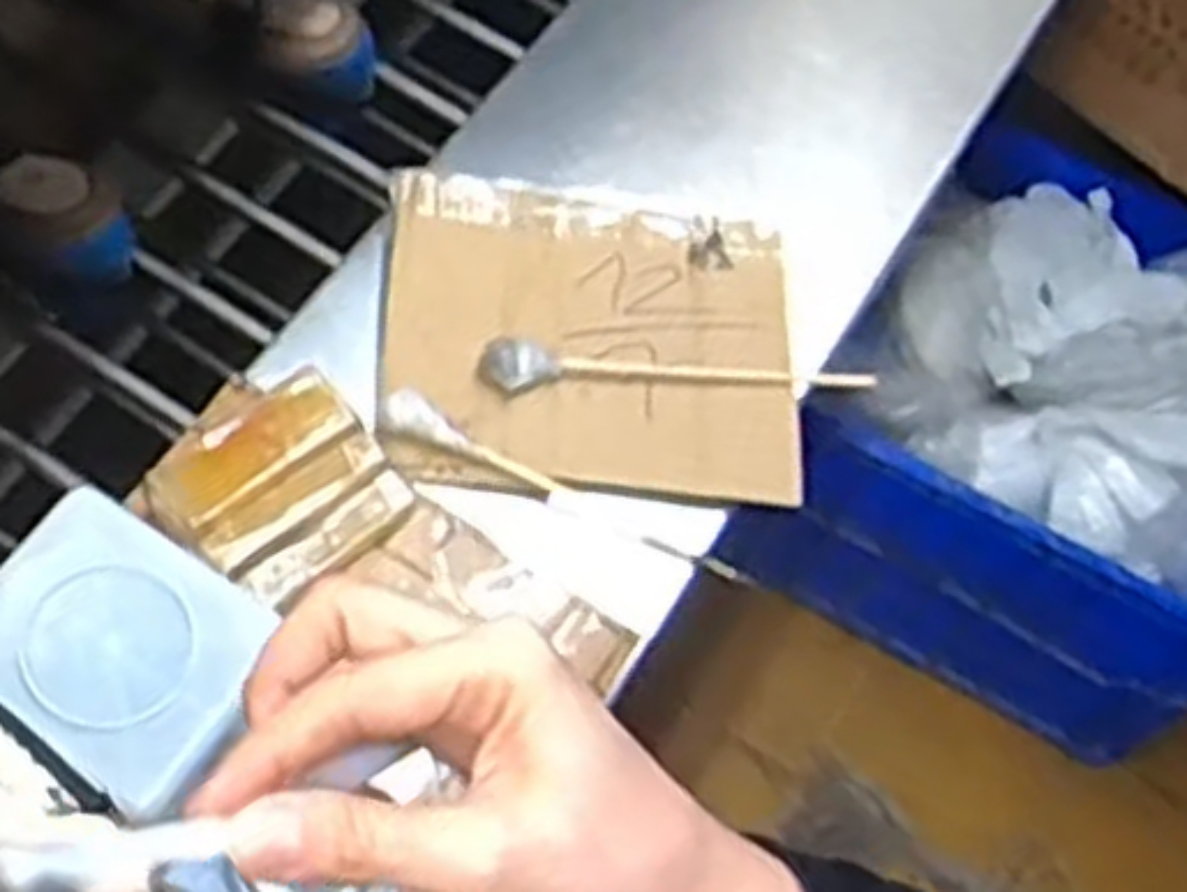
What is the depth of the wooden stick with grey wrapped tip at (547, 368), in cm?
78.2
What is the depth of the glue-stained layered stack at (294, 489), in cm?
71.4
